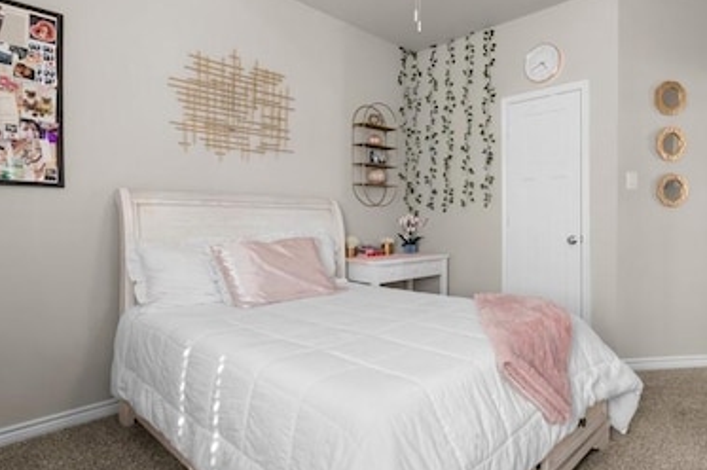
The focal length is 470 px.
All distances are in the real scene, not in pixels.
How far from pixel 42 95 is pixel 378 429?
2.48 meters

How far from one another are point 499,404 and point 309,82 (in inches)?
118

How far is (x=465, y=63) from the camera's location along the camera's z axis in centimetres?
414

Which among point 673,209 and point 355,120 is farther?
point 355,120

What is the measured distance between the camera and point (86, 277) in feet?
9.30

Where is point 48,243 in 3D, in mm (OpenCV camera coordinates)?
(-1544, 39, 2707)

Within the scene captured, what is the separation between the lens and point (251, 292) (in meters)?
2.57

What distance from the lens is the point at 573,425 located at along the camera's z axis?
1.78 meters

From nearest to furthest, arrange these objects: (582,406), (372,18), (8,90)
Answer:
(582,406), (8,90), (372,18)

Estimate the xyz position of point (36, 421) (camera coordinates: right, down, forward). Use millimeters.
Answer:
(-1577, 950, 2694)

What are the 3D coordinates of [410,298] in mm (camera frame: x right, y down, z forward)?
(341, 353, 2615)

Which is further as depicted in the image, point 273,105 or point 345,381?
point 273,105

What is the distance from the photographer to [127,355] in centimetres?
249

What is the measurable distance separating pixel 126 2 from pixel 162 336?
77.4 inches

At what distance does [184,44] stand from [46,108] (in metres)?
0.88

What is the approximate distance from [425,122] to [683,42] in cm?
221

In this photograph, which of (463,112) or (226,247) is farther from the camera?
(463,112)

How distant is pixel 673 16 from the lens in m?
3.15

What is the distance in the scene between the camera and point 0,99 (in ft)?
8.29

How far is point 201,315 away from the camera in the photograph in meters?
2.34

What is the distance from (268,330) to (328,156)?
7.15 feet

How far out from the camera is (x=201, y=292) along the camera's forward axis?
2.66 m

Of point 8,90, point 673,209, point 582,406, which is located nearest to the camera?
point 582,406
